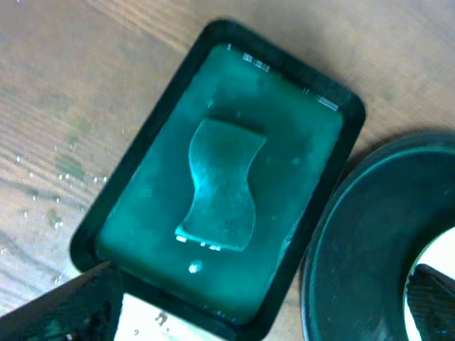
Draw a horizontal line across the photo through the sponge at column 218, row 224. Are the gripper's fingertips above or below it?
Below

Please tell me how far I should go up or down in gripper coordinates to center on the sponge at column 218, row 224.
Down: 10.4 cm

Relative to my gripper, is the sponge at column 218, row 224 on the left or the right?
Left

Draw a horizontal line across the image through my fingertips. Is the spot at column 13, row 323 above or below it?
Below

